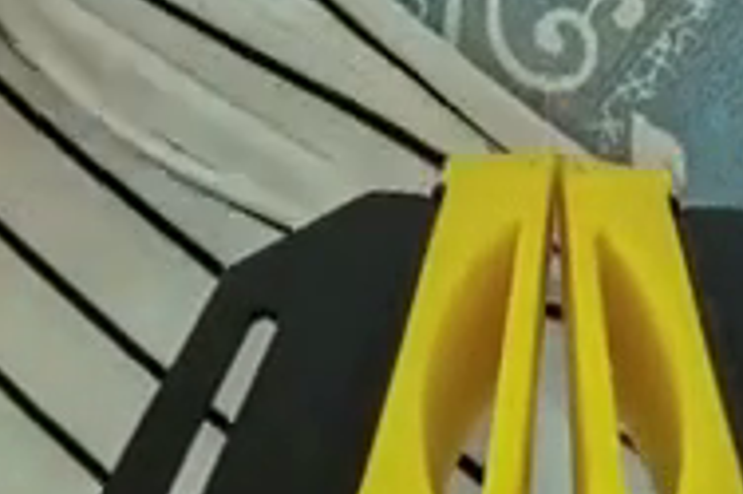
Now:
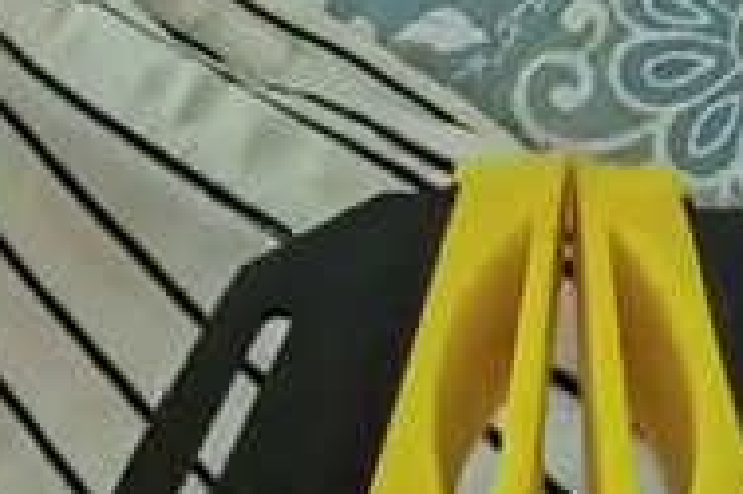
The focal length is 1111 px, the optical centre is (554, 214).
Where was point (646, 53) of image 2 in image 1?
out of view
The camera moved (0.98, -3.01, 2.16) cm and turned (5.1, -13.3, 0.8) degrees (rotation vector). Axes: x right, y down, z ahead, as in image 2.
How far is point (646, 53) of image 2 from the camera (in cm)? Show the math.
Match in image 1: out of view, so can't triangulate
Depth: about 25.1 cm
